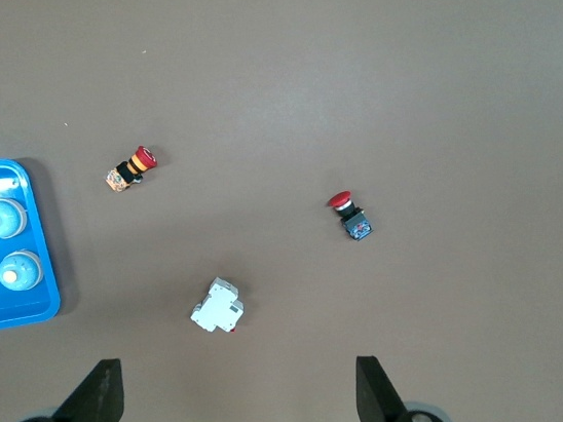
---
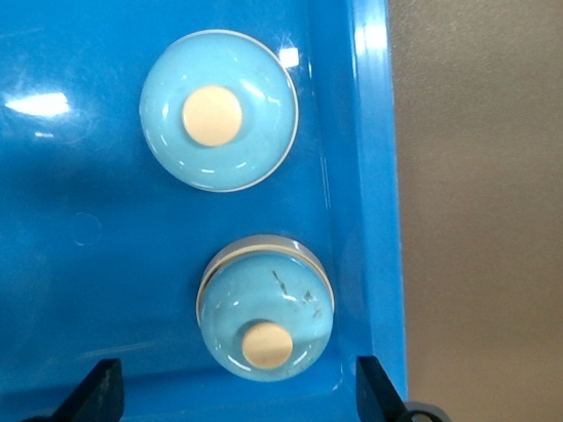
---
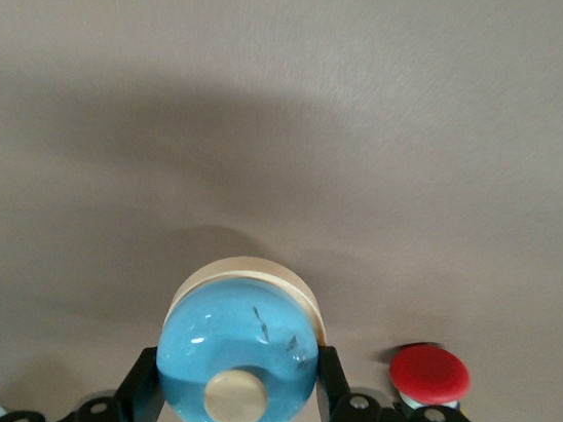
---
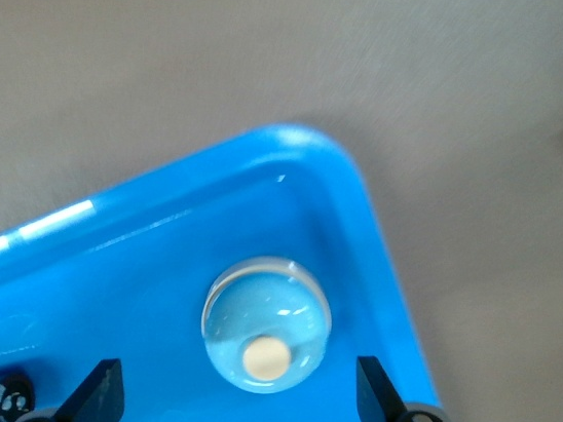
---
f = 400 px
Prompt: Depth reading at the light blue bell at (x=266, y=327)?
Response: 17.0 cm

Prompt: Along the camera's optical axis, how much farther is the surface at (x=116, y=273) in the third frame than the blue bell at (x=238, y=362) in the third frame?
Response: 7.7 cm

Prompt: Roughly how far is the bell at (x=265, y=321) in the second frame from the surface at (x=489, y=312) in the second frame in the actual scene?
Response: 12.4 cm

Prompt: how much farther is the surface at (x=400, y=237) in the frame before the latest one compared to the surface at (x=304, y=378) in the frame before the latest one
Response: 7.0 cm

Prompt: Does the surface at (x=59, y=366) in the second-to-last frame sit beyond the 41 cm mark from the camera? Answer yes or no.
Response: no

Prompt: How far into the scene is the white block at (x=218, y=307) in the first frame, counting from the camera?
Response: 63.8 cm

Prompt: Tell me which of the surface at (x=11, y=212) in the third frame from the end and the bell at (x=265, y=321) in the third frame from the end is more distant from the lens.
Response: the surface at (x=11, y=212) in the third frame from the end

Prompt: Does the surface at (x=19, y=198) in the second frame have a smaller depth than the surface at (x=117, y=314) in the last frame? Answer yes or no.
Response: yes

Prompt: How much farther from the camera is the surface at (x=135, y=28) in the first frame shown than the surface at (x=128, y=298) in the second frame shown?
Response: 41.0 cm

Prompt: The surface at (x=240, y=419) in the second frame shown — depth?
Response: 20.2 cm

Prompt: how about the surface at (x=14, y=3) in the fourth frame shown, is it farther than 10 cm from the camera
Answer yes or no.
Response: yes

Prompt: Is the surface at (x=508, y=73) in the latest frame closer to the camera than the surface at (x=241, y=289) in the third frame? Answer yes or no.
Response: no

